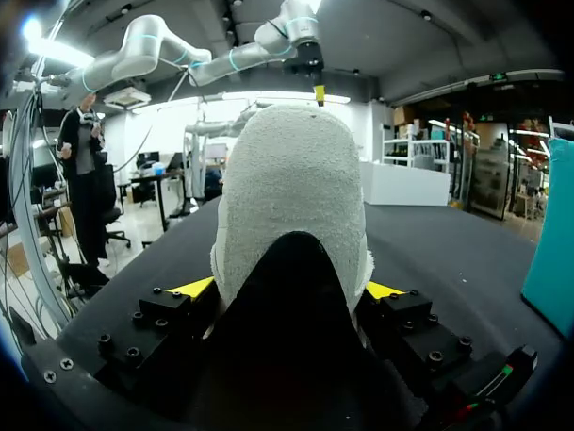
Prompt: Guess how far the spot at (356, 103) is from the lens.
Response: Roughly 429.4cm

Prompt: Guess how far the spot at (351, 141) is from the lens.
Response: Roughly 6.5cm

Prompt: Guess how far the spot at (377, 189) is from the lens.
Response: Roughly 44.2cm

